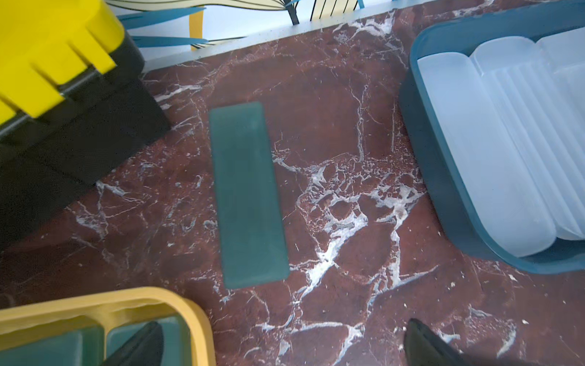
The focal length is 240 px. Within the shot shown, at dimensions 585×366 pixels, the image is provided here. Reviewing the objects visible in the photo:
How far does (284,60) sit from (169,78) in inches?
6.45

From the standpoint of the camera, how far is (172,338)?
0.705ft

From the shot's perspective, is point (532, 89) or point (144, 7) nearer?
point (532, 89)

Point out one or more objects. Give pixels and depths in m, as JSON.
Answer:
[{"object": "yellow tray", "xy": [47, 312], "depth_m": 0.183}]

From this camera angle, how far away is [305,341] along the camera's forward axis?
24.7 cm

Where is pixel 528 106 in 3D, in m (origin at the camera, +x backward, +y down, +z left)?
(-0.277, -0.077, -0.254)

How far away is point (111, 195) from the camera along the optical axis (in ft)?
0.941

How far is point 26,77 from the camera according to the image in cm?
15.7

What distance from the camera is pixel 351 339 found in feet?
0.815

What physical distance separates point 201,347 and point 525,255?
292 mm

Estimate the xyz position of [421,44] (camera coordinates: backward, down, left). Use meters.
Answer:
(-0.277, -0.141, -0.140)

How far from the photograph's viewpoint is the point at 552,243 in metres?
0.234

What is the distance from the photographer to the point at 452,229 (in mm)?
256

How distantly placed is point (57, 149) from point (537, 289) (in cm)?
49.9

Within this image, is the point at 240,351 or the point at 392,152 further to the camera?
the point at 392,152

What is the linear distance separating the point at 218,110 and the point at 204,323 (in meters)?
0.216

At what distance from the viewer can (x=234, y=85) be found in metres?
0.338

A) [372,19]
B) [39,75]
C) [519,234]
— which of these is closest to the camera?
[39,75]
